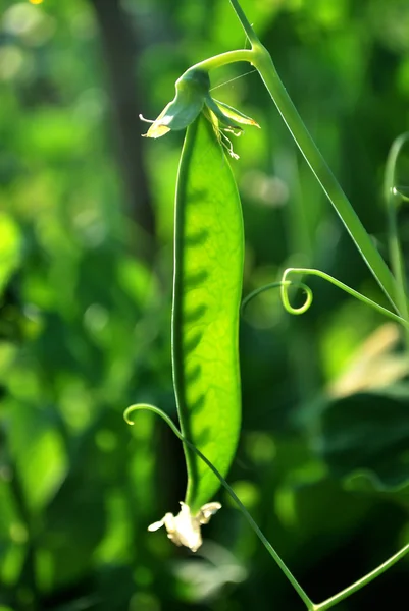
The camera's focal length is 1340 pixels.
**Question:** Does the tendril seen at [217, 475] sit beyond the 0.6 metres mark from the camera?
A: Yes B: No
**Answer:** B

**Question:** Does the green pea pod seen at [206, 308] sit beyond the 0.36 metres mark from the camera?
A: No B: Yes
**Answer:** A

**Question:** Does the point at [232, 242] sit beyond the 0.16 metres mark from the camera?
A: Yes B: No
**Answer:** A

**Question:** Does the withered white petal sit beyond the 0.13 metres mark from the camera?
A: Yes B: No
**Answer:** A

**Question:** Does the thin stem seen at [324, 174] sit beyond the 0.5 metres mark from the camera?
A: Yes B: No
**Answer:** B

